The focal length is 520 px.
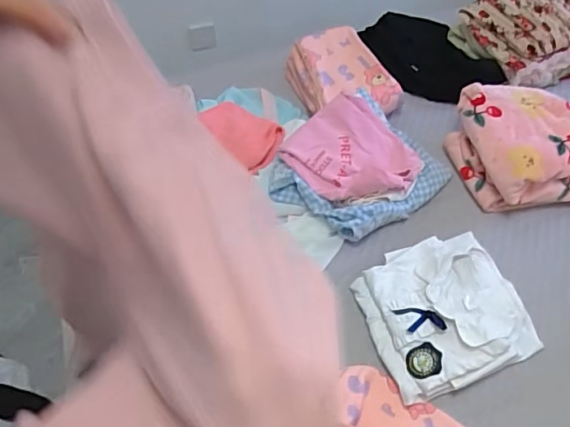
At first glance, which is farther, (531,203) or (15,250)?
(15,250)

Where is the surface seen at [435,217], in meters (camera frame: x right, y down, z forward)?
(0.300, 0.006, 1.008)

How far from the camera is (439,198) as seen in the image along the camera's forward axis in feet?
3.359

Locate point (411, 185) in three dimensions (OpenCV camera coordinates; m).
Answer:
(0.249, -0.056, 0.993)

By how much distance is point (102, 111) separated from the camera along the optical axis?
327 mm

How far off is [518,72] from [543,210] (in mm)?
349

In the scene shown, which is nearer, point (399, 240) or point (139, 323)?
point (139, 323)

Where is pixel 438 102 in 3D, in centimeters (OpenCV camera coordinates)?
(36.7, -26.7, 118.4)

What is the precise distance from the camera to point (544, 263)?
955 mm

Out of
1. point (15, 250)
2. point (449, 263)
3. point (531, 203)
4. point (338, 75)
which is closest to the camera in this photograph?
point (449, 263)

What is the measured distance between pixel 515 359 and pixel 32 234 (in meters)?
1.383

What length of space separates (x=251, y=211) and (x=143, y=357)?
11.8 cm

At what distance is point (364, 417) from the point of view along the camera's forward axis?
31.70 inches

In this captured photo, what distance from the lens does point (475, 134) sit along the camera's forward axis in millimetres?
988

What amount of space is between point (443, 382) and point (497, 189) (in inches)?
15.52

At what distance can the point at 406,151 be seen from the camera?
1.026 m

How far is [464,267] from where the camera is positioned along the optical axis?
0.904 m

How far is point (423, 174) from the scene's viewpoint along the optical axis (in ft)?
3.363

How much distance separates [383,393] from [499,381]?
19.7 cm

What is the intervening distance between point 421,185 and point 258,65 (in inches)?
21.25

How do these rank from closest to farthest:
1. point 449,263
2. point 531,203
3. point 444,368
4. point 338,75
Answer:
1. point 444,368
2. point 449,263
3. point 531,203
4. point 338,75

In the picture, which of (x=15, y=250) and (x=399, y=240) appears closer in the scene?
(x=399, y=240)

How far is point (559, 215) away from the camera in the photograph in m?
0.996
